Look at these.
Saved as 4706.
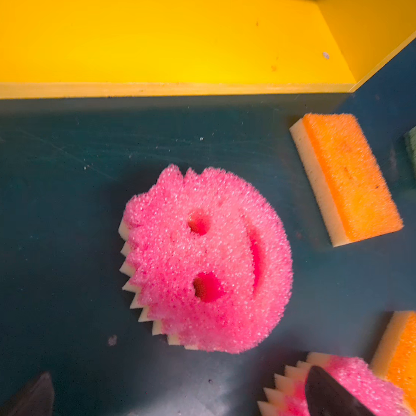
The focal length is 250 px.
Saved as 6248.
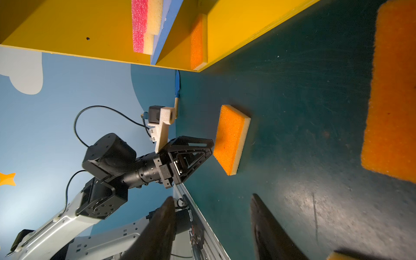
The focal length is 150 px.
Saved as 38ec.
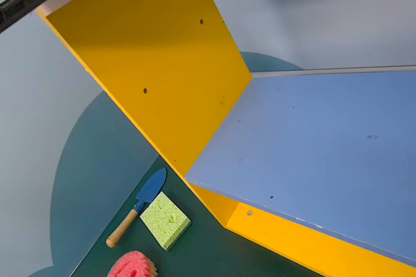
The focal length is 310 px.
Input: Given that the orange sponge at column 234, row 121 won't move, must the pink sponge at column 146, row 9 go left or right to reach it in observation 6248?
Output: right
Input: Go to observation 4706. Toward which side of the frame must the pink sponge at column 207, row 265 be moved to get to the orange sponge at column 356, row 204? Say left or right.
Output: right
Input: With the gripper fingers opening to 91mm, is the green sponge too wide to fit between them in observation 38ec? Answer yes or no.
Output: No
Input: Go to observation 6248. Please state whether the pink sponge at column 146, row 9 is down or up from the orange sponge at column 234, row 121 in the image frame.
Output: up
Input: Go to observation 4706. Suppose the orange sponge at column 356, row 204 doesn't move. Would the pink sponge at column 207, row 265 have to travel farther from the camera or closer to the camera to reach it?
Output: farther
